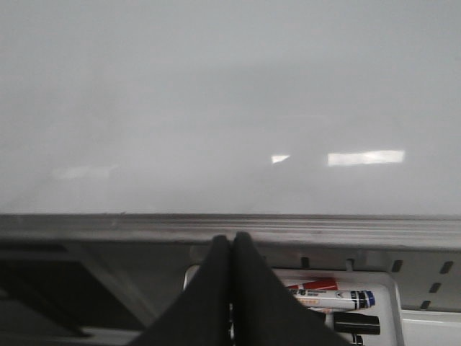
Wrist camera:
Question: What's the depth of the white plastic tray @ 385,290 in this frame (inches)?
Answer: 12.8

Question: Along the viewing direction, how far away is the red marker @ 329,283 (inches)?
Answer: 13.1

